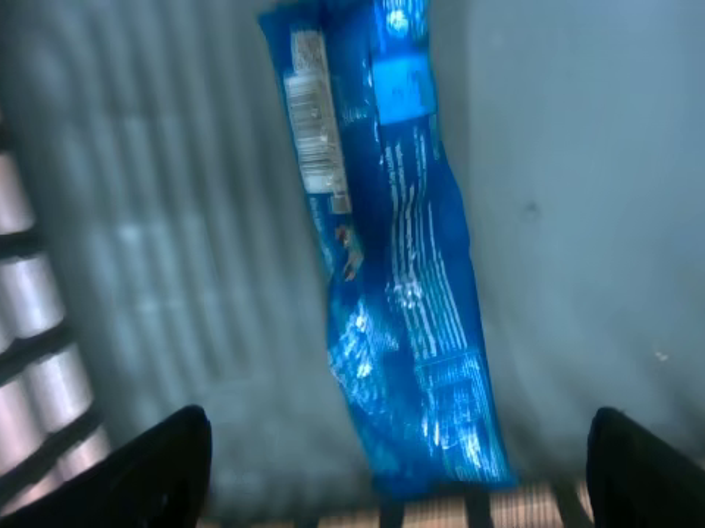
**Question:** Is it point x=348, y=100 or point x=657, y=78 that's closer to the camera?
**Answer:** Point x=348, y=100

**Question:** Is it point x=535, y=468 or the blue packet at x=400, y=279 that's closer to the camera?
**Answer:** The blue packet at x=400, y=279

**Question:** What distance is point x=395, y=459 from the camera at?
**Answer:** Around 7.3in

